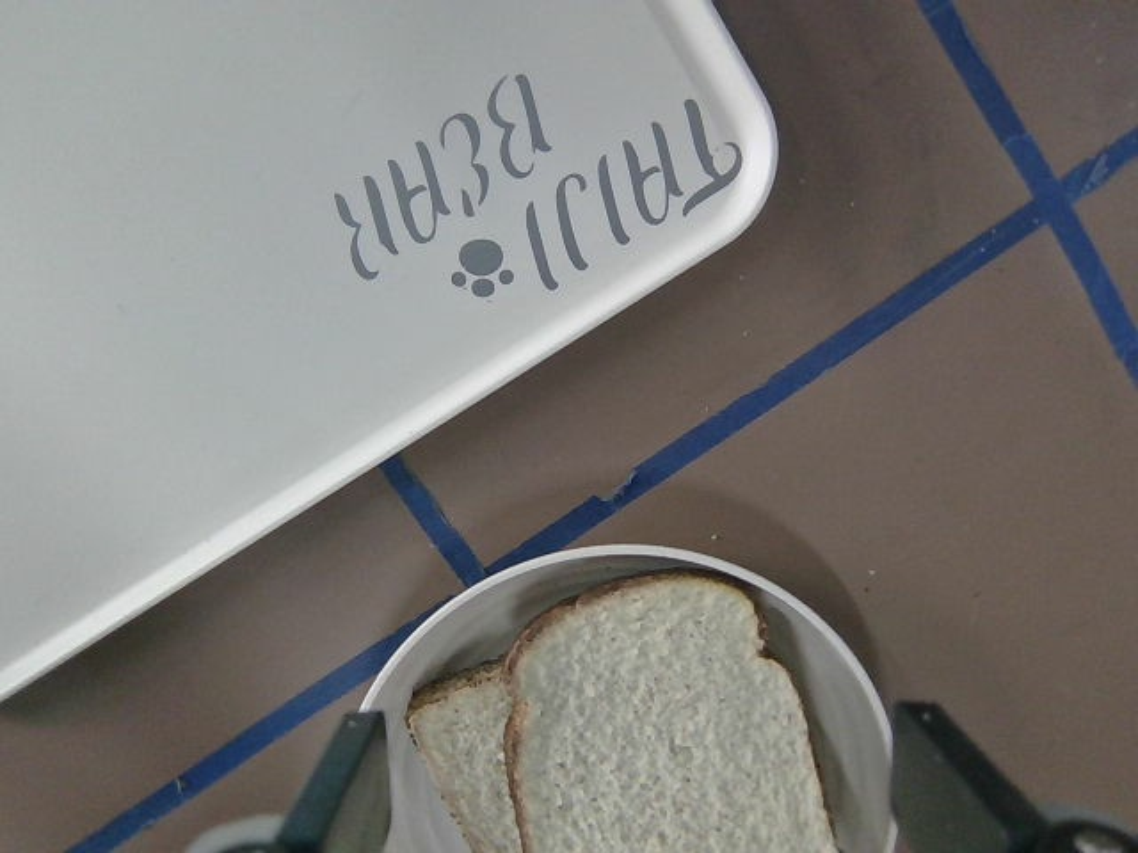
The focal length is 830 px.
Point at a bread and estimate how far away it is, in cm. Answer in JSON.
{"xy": [658, 738], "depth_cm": 27.7}
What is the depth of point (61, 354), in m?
0.286
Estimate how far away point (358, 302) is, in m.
0.286
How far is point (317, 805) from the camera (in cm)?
11.4
